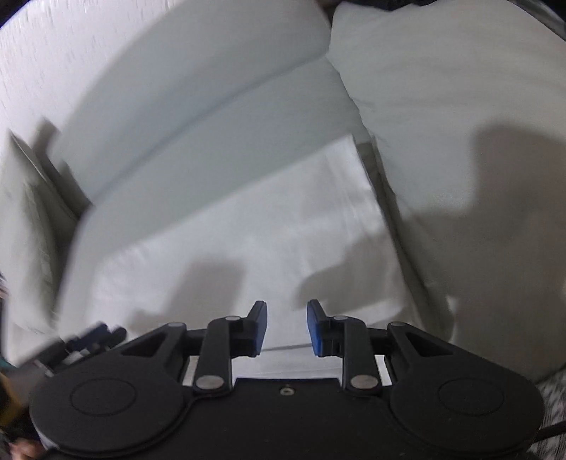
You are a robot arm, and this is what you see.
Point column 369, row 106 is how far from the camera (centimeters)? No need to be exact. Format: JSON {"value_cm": 26}
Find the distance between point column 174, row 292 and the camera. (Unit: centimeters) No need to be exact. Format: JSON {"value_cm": 28}
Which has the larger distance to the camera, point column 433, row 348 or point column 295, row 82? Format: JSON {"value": "point column 295, row 82"}
